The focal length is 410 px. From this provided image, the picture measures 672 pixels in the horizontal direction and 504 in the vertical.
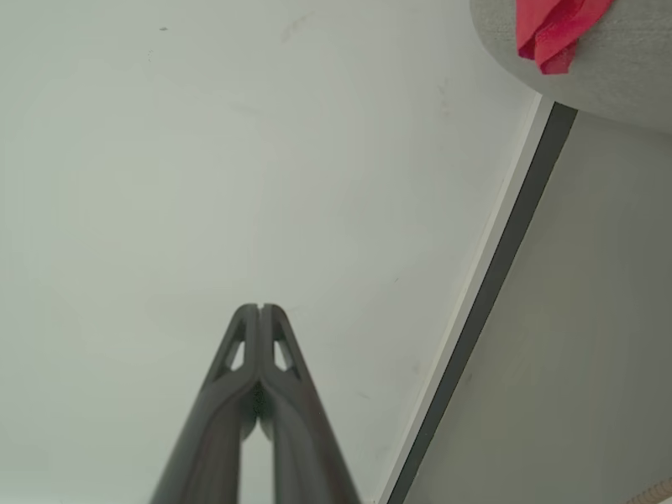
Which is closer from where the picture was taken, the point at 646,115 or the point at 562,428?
the point at 646,115

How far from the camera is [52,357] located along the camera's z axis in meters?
0.664

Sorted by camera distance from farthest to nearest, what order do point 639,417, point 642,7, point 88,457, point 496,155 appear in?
point 88,457 > point 496,155 > point 639,417 > point 642,7

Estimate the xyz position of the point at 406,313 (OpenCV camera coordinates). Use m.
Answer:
(0.127, 0.115, 0.785)

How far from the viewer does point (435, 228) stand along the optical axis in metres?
0.719

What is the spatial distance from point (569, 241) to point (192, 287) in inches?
23.29

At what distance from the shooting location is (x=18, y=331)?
62.7 cm

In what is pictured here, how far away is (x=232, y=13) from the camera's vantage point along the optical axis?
1.705 ft

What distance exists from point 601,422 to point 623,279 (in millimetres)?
192

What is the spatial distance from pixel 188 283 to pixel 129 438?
16.40 inches

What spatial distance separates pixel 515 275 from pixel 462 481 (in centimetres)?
42.7

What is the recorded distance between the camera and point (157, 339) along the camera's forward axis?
2.293ft

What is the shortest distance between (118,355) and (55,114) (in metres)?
0.421

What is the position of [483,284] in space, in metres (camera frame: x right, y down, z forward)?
(0.256, 0.059, 0.775)

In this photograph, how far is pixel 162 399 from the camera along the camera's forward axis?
0.760 metres

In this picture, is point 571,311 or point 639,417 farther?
point 571,311

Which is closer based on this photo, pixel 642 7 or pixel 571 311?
pixel 642 7

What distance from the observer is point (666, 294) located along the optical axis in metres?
0.528

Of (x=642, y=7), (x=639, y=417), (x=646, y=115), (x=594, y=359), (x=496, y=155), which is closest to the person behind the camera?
(x=642, y=7)

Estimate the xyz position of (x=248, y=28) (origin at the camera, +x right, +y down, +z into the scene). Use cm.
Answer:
(-11.2, -28.3, 53.1)

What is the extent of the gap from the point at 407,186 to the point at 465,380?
438mm

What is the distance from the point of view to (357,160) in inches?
25.15

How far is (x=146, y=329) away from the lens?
68.5 cm
